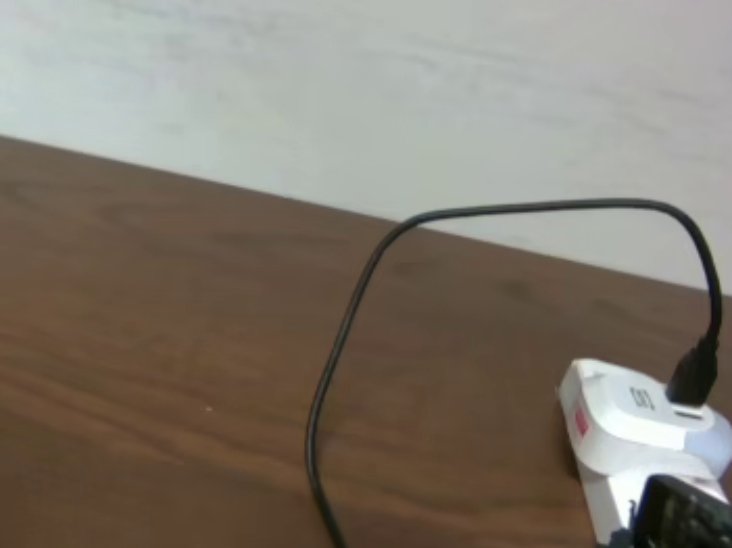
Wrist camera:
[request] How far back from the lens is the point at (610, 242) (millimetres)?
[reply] Roughly 605 millimetres from the viewpoint.
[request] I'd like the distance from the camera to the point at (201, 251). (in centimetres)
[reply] About 49.0 centimetres from the camera.
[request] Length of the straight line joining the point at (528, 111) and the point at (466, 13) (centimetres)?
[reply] The distance is about 9.1 centimetres.
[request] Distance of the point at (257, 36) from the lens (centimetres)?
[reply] Estimated at 55.2 centimetres.
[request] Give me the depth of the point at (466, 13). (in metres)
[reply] Depth: 0.531 metres.
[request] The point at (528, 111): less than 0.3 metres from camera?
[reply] no
